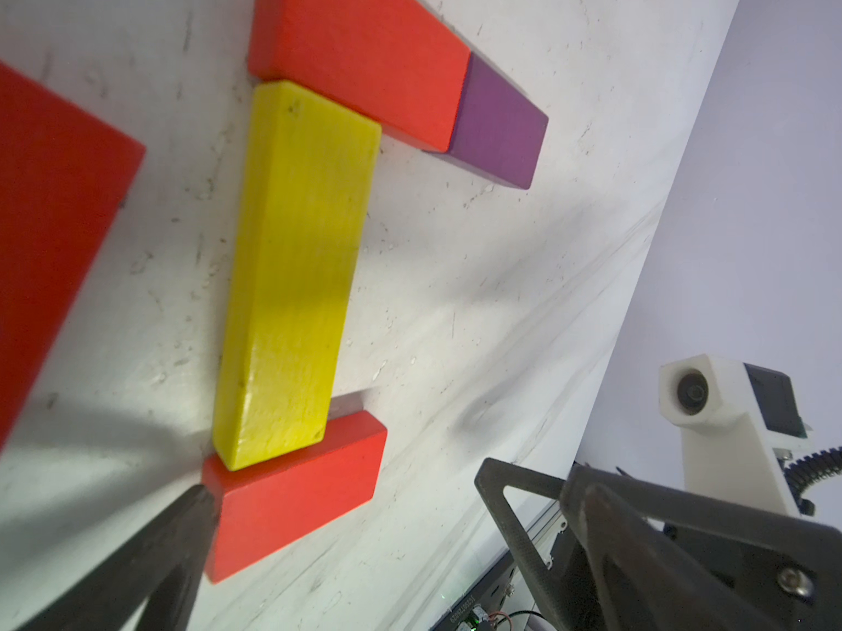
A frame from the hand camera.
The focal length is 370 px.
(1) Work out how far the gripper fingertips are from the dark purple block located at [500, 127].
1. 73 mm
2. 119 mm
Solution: 2
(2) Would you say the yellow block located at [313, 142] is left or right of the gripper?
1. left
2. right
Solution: 1
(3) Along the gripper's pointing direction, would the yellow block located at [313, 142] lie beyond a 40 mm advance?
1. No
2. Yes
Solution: 1
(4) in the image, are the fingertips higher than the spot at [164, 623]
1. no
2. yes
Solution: 2
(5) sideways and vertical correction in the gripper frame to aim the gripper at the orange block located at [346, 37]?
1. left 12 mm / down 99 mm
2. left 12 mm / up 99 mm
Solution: 2
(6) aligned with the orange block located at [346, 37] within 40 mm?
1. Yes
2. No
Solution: 2
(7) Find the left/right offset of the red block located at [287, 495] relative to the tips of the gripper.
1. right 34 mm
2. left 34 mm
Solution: 2
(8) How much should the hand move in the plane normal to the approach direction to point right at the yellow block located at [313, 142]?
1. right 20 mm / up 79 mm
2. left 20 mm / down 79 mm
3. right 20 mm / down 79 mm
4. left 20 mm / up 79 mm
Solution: 4
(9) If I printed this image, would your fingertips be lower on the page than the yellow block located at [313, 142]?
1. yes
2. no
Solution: 1
